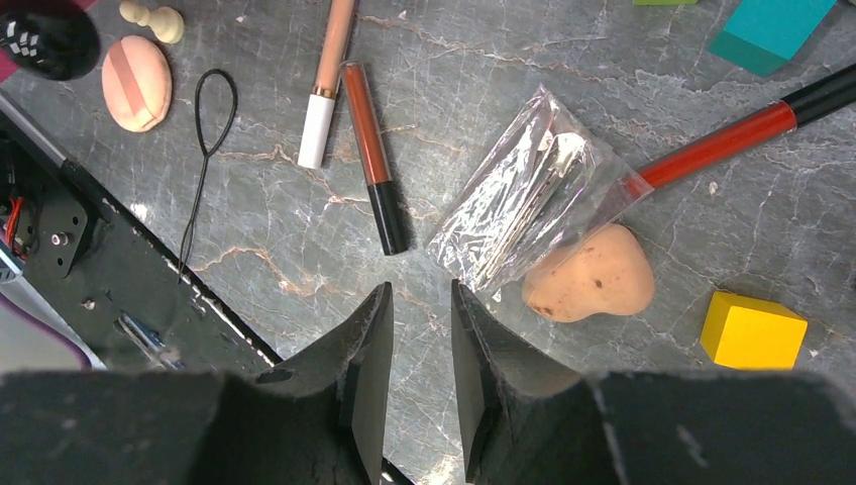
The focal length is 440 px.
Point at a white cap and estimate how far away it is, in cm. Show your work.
Position in the image: (319, 111)
Opposite edges: (308, 168), (322, 96)
Apparent size = √((322 − 308)² + (168 − 96)²) = 73 px
Real size ≈ 3.9 cm
Distance from the camera = focal length × real size / apparent size = 440 × 3.9 / 73 = 23.5 cm
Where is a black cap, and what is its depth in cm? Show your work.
Position in the image: (382, 192)
Opposite edges: (379, 183), (398, 253)
Apparent size = √((398 − 379)² + (253 − 183)²) = 73 px
Real size ≈ 3.8 cm
Distance from the camera = focal length × real size / apparent size = 440 × 3.8 / 73 = 22.9 cm
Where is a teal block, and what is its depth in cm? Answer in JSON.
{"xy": [771, 25], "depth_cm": 15.2}
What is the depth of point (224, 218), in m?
0.283
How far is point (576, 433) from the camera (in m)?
0.040
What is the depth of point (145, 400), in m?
0.033
